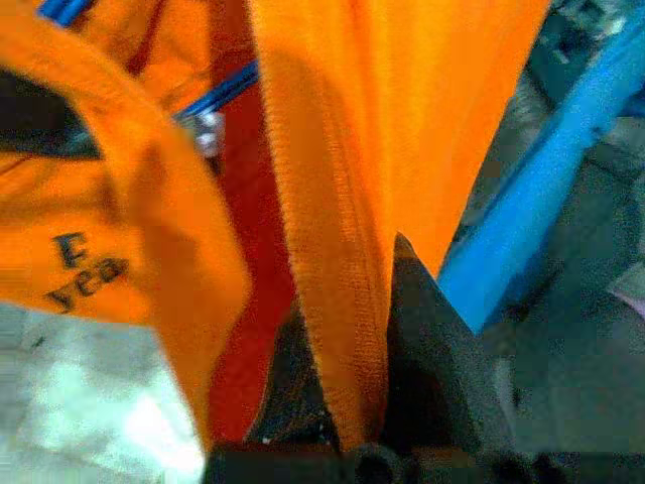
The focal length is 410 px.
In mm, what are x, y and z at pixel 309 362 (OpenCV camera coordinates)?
(-2, 18, 60)

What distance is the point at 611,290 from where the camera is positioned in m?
0.632

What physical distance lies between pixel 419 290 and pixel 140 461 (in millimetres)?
807

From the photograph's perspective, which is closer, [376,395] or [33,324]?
[376,395]

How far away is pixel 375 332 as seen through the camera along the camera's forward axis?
6.1 centimetres

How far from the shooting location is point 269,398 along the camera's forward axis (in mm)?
63

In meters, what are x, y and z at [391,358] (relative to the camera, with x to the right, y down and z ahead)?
(0.010, 0.018, 0.061)

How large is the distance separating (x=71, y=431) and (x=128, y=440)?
99 millimetres

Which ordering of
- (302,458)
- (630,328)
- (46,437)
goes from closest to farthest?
1. (302,458)
2. (630,328)
3. (46,437)

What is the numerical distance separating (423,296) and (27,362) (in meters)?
0.938

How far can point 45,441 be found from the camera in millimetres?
691

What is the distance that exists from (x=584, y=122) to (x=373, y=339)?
0.682 m

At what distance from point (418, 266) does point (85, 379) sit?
88.0 centimetres

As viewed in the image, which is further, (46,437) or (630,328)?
(46,437)

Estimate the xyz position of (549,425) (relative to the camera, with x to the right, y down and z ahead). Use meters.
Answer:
(0.382, 0.316, 0.689)

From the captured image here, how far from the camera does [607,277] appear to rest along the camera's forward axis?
0.660m

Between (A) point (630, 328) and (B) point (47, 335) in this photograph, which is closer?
(A) point (630, 328)

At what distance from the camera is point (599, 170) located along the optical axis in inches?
30.24

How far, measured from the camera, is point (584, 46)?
93.0 cm

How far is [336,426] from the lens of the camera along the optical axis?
59 millimetres

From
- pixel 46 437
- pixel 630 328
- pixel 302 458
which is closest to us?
pixel 302 458

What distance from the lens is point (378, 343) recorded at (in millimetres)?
61

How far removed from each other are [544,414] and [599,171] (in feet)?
1.508
